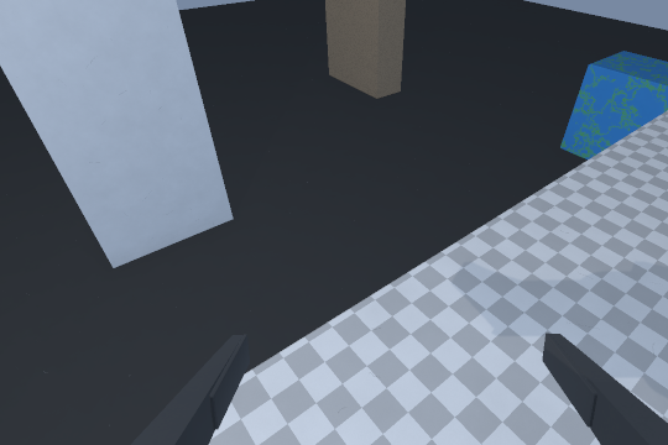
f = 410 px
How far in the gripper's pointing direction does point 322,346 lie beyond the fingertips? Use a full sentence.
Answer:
Ignoring sideways offset, point 322,346 is ahead of the fingertips along the approach axis by 10.7 cm.
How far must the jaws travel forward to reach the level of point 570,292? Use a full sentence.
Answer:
The axial distance from the jaws to point 570,292 is 15.1 cm.
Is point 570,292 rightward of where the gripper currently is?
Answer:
yes
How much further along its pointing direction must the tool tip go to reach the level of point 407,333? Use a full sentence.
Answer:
Only counting the approach direction, point 407,333 is forward of the fingertip plane by 11.7 cm.
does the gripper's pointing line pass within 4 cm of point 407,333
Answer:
no
